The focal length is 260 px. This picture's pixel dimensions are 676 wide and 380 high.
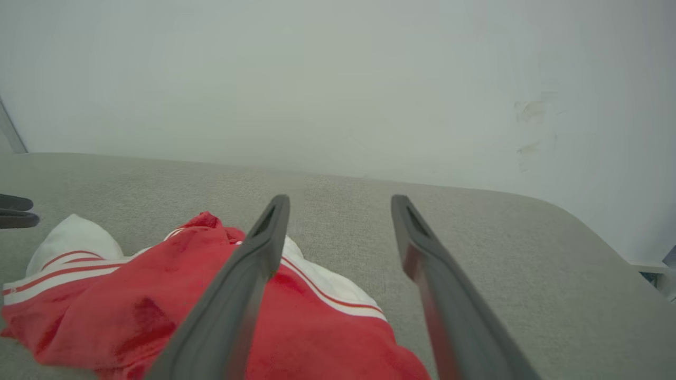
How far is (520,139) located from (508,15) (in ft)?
0.81

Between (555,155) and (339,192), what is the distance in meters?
0.52

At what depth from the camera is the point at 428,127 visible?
56.2 cm

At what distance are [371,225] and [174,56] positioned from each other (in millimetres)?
573

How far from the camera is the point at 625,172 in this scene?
1.823ft

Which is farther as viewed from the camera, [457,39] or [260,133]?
[260,133]

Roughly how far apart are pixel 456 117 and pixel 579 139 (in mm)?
276

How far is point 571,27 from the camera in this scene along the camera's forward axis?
1.475ft

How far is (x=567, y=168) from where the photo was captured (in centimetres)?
56.7

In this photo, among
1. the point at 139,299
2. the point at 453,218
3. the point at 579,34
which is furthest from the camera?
the point at 579,34

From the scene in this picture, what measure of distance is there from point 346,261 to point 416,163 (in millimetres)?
412

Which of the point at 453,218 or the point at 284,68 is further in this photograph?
the point at 284,68

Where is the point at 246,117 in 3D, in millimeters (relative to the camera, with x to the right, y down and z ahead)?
(-209, -162, 598)

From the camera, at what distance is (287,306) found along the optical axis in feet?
0.50

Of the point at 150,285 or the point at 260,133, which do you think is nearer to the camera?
the point at 150,285

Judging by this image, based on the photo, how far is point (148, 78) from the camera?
58.0 cm

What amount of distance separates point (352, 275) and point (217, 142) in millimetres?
539

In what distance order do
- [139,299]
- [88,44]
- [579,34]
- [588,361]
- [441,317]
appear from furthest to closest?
[88,44] → [579,34] → [588,361] → [139,299] → [441,317]

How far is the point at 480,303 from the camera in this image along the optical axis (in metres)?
0.06

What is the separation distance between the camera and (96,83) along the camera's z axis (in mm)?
601

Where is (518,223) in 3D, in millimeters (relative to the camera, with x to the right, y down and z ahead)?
(243, 48, 337)

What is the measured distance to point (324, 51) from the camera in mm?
516

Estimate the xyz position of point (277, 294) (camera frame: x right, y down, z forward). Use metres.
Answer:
(-0.037, 0.067, 0.160)
